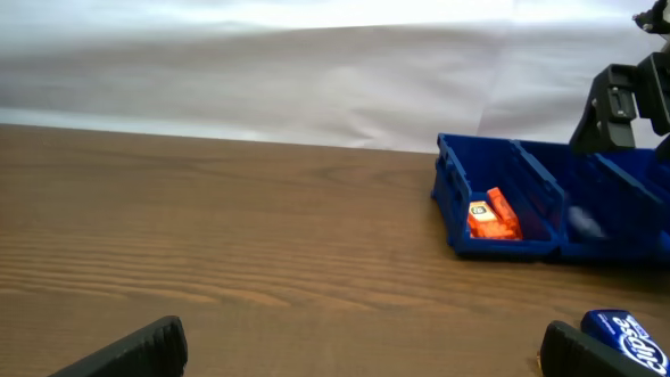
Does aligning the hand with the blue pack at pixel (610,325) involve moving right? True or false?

True

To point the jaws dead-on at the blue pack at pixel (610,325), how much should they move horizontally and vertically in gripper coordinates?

Right: 0.197 m / down: 0.146 m

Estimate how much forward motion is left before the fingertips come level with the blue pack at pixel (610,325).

~0.166 m

